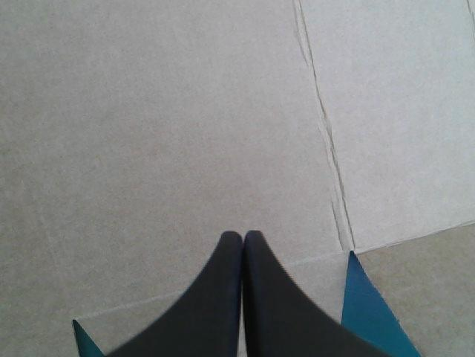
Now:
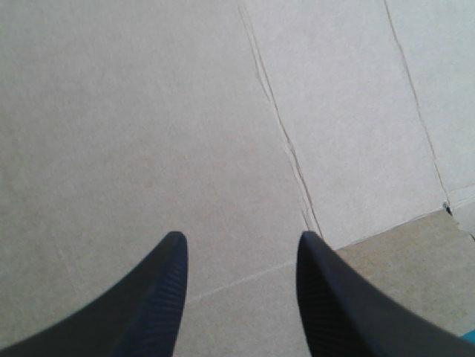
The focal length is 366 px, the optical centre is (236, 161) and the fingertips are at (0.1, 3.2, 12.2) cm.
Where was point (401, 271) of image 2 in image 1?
[447, 286]
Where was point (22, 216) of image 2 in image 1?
[0, 173]
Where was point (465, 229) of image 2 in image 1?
out of view
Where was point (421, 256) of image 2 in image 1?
[472, 271]
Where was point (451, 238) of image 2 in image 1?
out of view
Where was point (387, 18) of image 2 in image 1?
out of view
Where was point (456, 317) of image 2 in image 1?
out of view
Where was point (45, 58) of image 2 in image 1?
out of view
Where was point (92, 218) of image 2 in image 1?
[82, 184]
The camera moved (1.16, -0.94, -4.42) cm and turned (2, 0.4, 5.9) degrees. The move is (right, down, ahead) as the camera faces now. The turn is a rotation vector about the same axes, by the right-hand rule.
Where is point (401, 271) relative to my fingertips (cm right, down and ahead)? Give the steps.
Match in image 1: (447, 286)
Lens distortion: small
Without the rotation = (447, 286) rotated by (-2, -0.4, -5.9) degrees = (458, 277)
Parallax in x = 458 - 401 = 57 px
Pixels from centre = 458 - 236 = 222 px
Depth = (focal length × move right - pixels from centre × move ahead) / parallax = (366 × 1.16 - 222 × (-4.42)) / 57 = (424.56 - (-981.24)) / 57 = 1405.8 / 57 = 24.7 cm
Right of the camera ≈ 11.0 cm
Down from the camera ≈ 7.3 cm
Offset = (right, down, depth) - fingertips = (11.0, 7.3, 24.7) - (0.1, 3.2, 12.2) = (10.9, 4.1, 12.5) cm
Would closing now pinch that exact spot? no
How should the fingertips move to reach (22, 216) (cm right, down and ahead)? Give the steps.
Match in image 1: (0, 173)
Lens distortion: small
Without the rotation = (0, 173) rotated by (-2, -0.4, -5.9) degrees = (-1, 210)
Parallax in x = -1 - 22 = -23 px
Pixels from centre = -1 - 236 = -237 px
Depth = (focal length × move right - pixels from centre × move ahead) / parallax = (366 × 1.16 - (-237) × (-4.42)) / (-23) = (424.56 - 1047.54) / (-23) = -622.98 / (-23) = 27.1 cm
Right of the camera ≈ -15.6 cm
Down from the camera ≈ 4.1 cm
Offset = (right, down, depth) - fingertips = (-15.6, 4.1, 27.1) - (0.1, 3.2, 12.2) = (-15.7, 0.9, 14.9) cm
Would closing now pinch that exact spot? no
